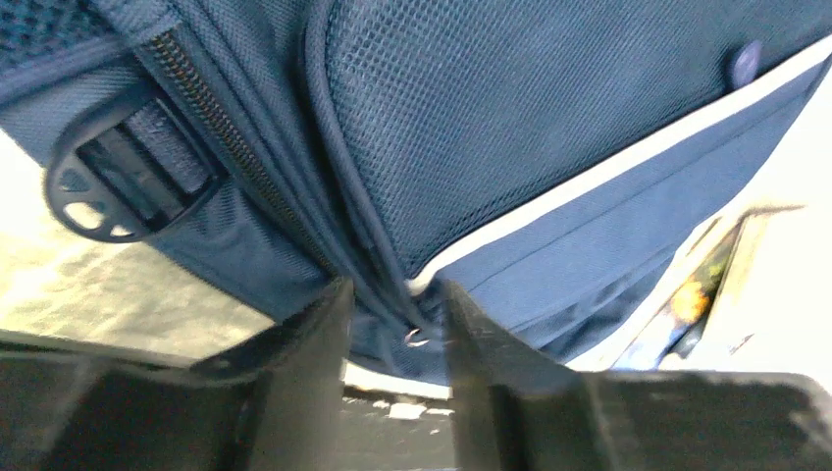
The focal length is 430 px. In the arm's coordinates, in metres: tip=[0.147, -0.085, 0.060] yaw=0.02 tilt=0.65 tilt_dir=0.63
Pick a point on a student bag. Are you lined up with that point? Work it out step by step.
Student bag: pixel (511, 118)
Spot straight below the gripper: (397, 287)
Error right in the image ≈ 0.039 m
Error up in the image ≈ 0.055 m
Image right, in the arm's axes = (cos(yaw), sin(yaw)) = (cos(0.02), sin(0.02)) = (1.000, 0.020)
Image up, in the arm's axes = (-sin(yaw), cos(yaw)) = (-0.020, 1.000)
Move = error right × image right + error up × image up = 0.039 × (1.000, 0.020) + 0.055 × (-0.020, 1.000) = (0.038, 0.056) m
New position = tip + move = (0.147, -0.085) + (0.038, 0.056) = (0.185, -0.029) m
Length of the move = √(0.038² + 0.056²) = 0.068 m
Lined up (within 0.02 m)? 0.068 ≥ 0.02, so no
